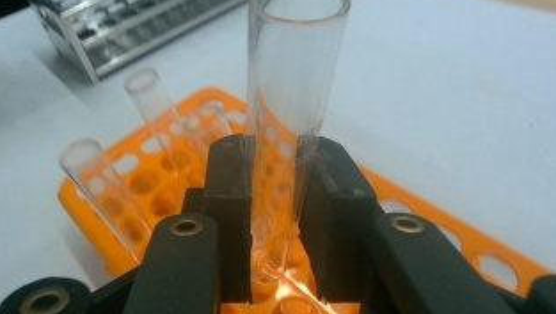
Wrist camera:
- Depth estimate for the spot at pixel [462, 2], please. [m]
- Maybe 0.415 meters.
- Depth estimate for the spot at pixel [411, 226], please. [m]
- Maybe 0.077 meters.
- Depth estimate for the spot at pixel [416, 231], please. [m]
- Maybe 0.074 meters.
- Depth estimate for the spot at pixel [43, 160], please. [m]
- Maybe 0.300 meters.
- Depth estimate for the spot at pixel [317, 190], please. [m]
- Maybe 0.084 meters.
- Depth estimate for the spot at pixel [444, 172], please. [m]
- Maybe 0.259 meters.
